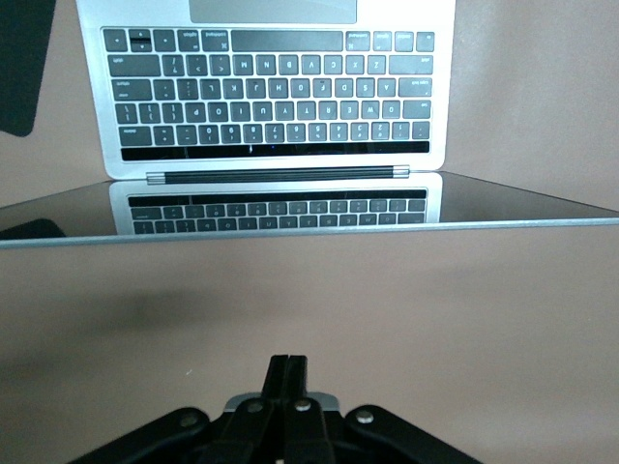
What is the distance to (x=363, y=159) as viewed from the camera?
340 mm

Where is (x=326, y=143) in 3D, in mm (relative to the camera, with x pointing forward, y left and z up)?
(333, -12, 82)

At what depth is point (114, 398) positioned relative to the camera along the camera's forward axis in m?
0.38

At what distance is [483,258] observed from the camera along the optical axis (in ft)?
1.26

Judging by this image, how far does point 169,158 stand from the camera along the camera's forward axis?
32.2cm

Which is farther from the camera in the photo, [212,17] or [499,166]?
[499,166]

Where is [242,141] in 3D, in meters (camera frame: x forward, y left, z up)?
(0.325, 0.061, 0.082)

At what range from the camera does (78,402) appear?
1.248 ft

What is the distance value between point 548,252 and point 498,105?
0.540ft

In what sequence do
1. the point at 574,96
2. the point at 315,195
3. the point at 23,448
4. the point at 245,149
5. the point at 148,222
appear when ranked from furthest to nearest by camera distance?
the point at 23,448
the point at 574,96
the point at 245,149
the point at 315,195
the point at 148,222

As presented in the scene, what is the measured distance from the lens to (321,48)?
31.1 centimetres

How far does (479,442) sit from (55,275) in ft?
1.64

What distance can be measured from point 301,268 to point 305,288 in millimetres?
22

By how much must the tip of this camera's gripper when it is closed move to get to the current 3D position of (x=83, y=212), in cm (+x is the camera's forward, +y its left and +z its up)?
(7.2, 13.5, 7.7)

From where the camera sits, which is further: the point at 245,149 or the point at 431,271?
the point at 431,271

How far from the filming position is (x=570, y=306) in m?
0.41

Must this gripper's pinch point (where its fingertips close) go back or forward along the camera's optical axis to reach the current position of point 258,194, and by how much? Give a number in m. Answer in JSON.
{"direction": "forward", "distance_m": 0.127}

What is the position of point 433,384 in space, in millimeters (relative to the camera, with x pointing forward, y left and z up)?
(420, -137, -167)

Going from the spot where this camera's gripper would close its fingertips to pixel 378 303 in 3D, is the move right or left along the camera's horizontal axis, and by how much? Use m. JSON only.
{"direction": "right", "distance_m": 0.078}

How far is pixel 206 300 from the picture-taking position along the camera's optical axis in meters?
0.37

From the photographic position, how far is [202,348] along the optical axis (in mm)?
379

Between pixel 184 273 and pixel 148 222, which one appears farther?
pixel 184 273

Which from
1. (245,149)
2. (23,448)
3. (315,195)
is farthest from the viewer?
(23,448)

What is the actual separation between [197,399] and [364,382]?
179 mm

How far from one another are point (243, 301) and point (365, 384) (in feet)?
0.54

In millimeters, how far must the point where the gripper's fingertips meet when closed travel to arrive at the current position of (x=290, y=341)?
228

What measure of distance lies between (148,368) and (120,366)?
27 millimetres
